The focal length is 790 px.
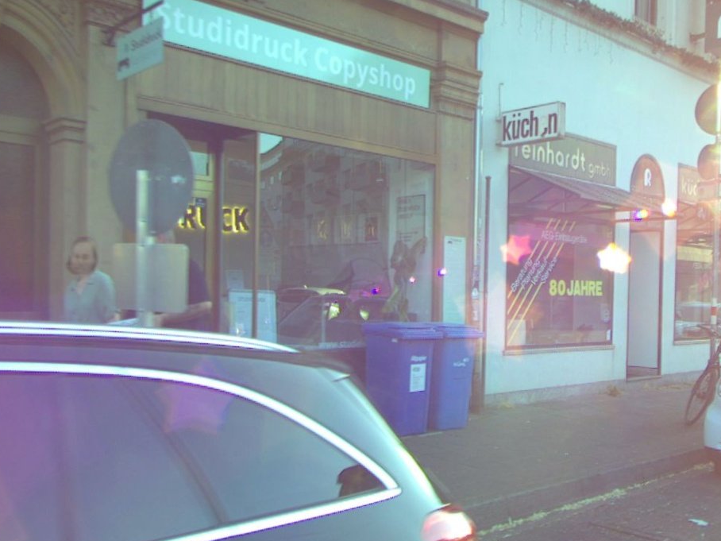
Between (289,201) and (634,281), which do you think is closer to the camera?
(289,201)

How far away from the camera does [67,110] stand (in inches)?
239

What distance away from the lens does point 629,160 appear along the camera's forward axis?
1222 centimetres

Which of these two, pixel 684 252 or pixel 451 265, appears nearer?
pixel 451 265

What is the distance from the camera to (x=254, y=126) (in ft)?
23.8

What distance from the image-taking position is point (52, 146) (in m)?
6.20

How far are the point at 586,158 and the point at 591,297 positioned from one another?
2.13 m

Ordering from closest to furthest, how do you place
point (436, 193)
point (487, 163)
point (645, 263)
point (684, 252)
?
point (436, 193) < point (487, 163) < point (645, 263) < point (684, 252)

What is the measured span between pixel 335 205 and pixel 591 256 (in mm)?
4114

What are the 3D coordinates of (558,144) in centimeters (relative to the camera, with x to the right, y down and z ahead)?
(262, -162, 1088)

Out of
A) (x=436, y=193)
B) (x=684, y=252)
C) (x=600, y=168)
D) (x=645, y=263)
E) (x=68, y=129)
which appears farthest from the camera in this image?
(x=684, y=252)

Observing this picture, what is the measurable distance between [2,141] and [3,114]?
0.64 feet

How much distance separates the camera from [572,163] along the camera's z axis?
11.1 meters

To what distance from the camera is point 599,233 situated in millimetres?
11636

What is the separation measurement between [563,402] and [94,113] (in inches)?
269

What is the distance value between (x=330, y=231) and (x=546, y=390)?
3535mm

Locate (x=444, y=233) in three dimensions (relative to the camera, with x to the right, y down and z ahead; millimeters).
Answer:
(936, -391, 9077)

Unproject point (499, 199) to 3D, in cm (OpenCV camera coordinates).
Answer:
(169, -83, 996)

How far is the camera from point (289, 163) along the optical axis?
11753 mm

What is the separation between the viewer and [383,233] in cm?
920

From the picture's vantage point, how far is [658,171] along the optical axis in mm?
13163

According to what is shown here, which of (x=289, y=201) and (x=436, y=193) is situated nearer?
(x=436, y=193)

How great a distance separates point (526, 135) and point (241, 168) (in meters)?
4.01
